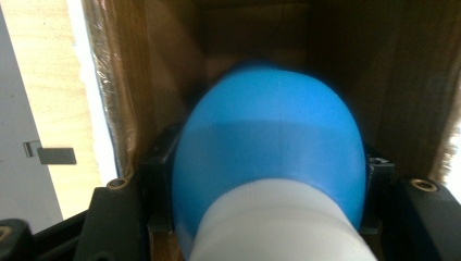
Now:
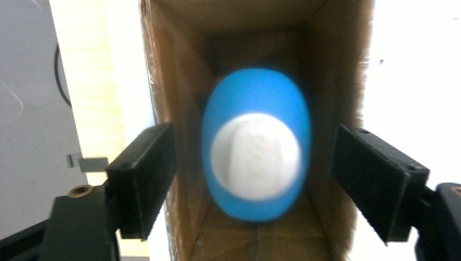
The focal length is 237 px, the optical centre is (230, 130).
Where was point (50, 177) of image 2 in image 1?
[20, 155]
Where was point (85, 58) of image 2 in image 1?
[37, 22]
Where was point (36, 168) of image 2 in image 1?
[3, 144]
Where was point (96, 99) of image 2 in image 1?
[55, 77]
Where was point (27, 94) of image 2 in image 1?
out of view
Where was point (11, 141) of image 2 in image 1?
out of view
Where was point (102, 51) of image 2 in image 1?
[60, 15]
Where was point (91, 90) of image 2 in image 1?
[48, 66]
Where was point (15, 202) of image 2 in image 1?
out of view
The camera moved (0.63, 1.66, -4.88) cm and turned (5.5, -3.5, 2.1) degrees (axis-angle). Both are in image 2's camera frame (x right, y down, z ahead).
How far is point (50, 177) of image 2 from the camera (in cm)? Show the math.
Same point in image 1: (20, 155)
Lens distortion: small
With the camera's turn undone = (20, 155) rotated by (-5.5, 3.5, -2.1) degrees = (43, 184)
Disparity in x = 43 − 50 = -7 px, too small to triangulate
Estimated depth ≈ 114.9 cm
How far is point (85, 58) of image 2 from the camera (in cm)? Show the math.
Same point in image 1: (37, 22)
Lens distortion: small
With the camera's turn undone = (37, 22) rotated by (-5.5, 3.5, -2.1) degrees = (63, 59)
Disparity in x = 63 − 85 = -22 px
Pixels from centre = 63 − 230 = -167 px
Depth = (focal length × move right − pixels from centre × move ahead) ÷ disparity = (237 × 0.63 − (-167) × (-4.88)) ÷ (-22) = (149.31 − 814.96) ÷ (-22) = -665.65 ÷ (-22) = 30.3 cm
